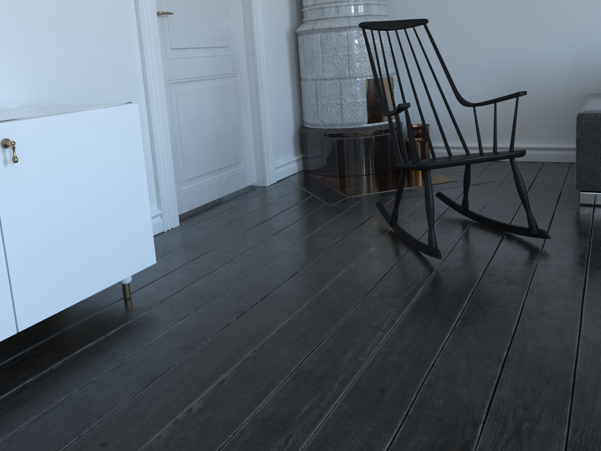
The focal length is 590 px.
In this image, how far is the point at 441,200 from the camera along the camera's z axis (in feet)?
10.2

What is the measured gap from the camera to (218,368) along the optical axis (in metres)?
1.75

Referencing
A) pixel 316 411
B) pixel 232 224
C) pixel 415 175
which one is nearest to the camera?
pixel 316 411

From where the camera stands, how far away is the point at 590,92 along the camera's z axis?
12.7 feet

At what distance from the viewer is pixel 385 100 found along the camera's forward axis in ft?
9.16

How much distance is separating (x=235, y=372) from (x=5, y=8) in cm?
164

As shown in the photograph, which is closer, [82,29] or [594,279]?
[594,279]

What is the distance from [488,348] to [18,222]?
1407mm

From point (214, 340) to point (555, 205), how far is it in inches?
80.0

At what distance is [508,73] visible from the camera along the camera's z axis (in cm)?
406

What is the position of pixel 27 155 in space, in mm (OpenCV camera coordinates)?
(-808, -206, 1733)

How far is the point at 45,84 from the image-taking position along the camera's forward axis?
240cm

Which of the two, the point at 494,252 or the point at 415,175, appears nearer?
the point at 494,252

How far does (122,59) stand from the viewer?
2.76 metres

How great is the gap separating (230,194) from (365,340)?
2163 mm

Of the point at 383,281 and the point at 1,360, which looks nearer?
the point at 1,360

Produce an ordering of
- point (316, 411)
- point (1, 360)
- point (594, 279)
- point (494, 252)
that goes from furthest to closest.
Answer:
point (494, 252) → point (594, 279) → point (1, 360) → point (316, 411)

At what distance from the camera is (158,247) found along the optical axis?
9.38ft

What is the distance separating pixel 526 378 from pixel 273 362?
0.68 m

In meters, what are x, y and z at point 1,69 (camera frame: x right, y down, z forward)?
(-1.15, -0.60, 2.22)

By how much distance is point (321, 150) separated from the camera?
4140 millimetres

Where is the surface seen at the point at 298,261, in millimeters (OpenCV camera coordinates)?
(-9, 148, 2545)

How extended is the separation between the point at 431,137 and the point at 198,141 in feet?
6.26
